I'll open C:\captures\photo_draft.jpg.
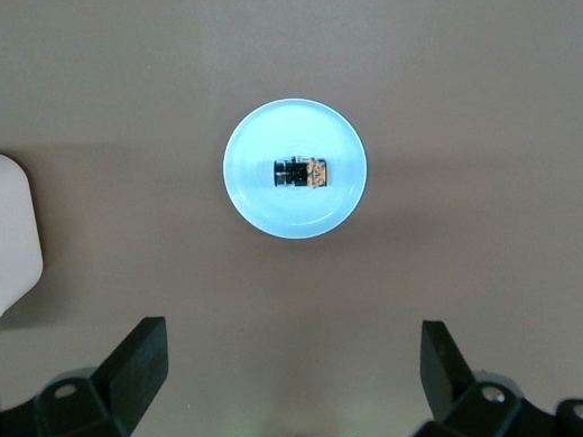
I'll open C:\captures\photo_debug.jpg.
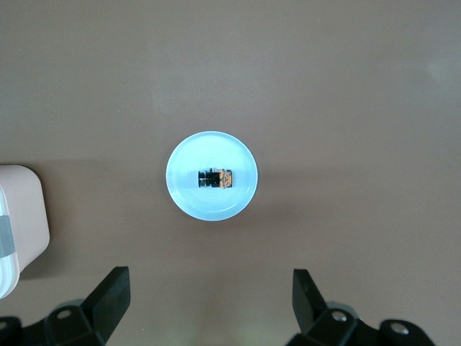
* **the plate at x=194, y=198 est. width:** 7.3 inches
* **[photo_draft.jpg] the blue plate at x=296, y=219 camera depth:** 23.4 inches
